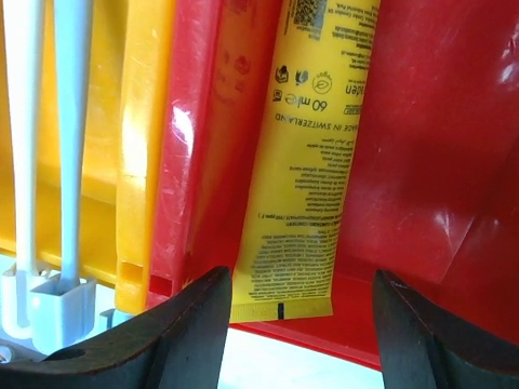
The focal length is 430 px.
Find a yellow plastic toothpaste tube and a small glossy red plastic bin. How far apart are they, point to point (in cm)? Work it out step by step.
Yellow plastic toothpaste tube: pixel (284, 267), depth ≈ 16.3 cm
Small glossy red plastic bin: pixel (503, 184), depth ≈ 16.6 cm
Gap in the image plane ≈ 9.1 cm
Depth gap = 16.6 − 16.3 = 0.3 cm
Distance = √(gap in the image plane² + depth gap²) = √(9.1² + 0.3²) = 9.1 cm
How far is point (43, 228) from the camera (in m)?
0.174
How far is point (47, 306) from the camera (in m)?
0.158
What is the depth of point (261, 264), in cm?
15.8
